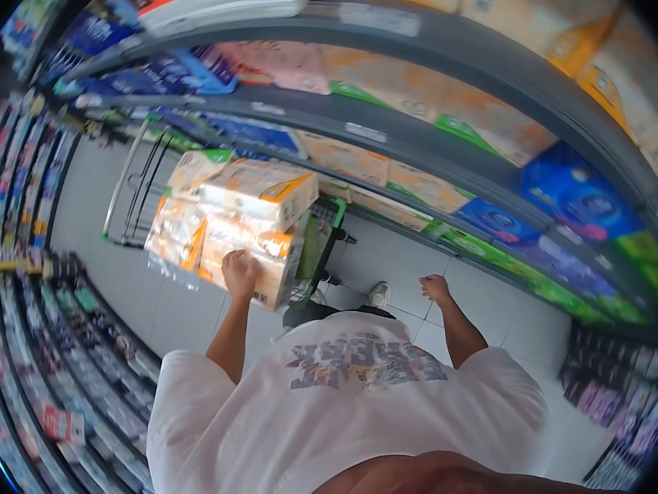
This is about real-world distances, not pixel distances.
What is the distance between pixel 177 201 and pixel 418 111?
76.3 centimetres

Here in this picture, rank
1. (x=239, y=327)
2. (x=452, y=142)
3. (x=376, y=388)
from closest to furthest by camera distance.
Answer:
(x=376, y=388) → (x=239, y=327) → (x=452, y=142)

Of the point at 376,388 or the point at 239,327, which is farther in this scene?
the point at 239,327

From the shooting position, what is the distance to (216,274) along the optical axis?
68.0cm

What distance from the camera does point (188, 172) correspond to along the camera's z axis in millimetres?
763

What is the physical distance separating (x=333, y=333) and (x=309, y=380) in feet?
0.427

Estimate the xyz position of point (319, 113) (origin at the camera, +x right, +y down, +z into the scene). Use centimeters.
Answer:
(-2.1, -33.1, 56.6)

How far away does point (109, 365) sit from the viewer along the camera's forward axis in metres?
1.148

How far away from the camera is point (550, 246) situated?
54.8 centimetres

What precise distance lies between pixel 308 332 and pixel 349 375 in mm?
136

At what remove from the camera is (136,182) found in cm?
70.0

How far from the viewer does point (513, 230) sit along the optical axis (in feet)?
2.233

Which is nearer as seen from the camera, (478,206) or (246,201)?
(246,201)

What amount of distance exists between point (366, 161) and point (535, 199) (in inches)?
20.03

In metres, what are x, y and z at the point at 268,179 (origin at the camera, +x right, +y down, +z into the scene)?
(-0.156, -0.175, 0.629)

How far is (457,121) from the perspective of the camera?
19.47 inches

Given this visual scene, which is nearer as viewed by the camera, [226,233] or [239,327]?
[239,327]

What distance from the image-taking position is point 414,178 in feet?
2.385

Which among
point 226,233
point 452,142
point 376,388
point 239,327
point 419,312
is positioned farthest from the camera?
point 419,312

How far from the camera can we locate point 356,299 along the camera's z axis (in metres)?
1.399

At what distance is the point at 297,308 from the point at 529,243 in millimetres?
824

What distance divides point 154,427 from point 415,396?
28.1 cm

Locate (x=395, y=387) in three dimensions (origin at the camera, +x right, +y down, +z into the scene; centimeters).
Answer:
(7.4, 15.4, 24.1)
